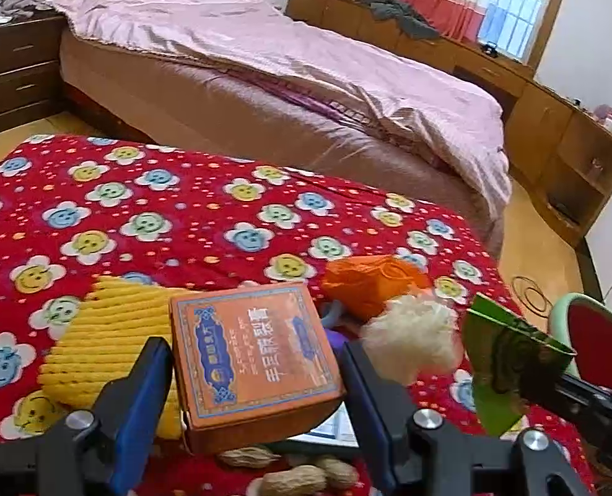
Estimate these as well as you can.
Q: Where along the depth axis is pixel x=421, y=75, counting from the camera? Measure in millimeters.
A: Approx. 1745 millimeters.
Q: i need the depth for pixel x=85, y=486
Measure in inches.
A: Approx. 2.1 inches.
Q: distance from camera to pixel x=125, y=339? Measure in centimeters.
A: Approx. 17.1 centimeters.
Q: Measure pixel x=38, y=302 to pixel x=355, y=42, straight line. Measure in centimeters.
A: Approx. 242.9 centimeters.
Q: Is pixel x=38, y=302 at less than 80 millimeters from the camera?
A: No.
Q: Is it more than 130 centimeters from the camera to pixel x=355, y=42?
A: Yes.
